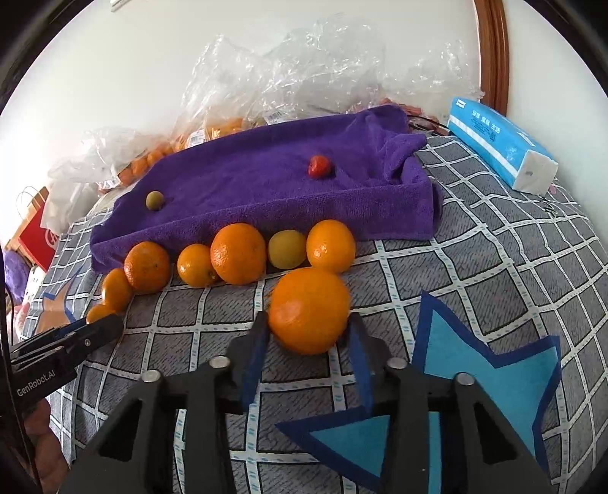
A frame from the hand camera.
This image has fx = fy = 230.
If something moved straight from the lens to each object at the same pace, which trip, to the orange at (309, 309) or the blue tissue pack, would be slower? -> the blue tissue pack
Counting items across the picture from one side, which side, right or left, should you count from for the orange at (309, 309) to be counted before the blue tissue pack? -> left
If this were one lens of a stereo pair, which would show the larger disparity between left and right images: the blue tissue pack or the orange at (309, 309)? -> the orange
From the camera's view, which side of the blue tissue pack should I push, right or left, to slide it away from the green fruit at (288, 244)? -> left
